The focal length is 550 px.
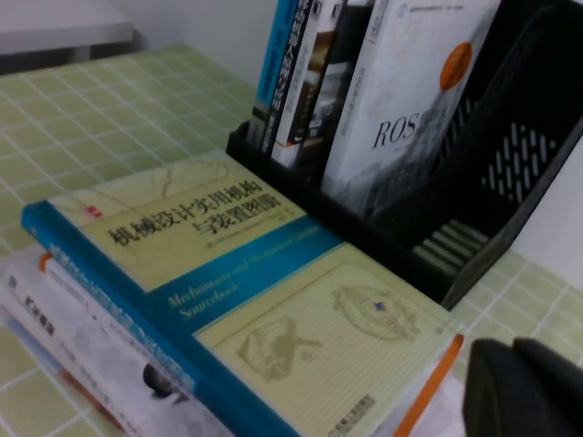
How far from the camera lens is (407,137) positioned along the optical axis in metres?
0.542

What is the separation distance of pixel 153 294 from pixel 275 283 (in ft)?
0.271

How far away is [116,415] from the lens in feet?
1.040

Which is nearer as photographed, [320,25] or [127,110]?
[320,25]

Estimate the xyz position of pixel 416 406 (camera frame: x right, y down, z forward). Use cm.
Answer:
(8.2, 11.3, 34.4)

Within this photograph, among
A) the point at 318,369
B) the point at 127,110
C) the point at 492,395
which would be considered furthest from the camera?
the point at 127,110

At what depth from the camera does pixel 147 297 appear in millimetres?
336

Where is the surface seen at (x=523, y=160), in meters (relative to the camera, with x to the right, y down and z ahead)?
(0.260, -0.070, 0.603)

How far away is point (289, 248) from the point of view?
40.8 cm

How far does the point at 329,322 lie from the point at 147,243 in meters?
0.133

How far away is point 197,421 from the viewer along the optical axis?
31.0 centimetres

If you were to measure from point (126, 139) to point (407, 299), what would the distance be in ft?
1.211

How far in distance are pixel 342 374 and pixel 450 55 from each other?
32.9cm

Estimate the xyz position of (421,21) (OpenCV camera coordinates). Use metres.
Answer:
(0.109, -0.163, 0.443)

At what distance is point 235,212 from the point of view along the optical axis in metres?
0.425

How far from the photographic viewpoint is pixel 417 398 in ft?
1.146

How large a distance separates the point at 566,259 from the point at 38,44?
730mm

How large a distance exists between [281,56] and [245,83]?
35.2 centimetres

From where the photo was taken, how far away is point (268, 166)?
0.476 metres

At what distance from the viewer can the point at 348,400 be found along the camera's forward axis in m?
0.313

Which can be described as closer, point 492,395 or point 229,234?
point 492,395

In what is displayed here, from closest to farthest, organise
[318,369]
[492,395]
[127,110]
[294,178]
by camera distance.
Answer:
[492,395], [318,369], [294,178], [127,110]
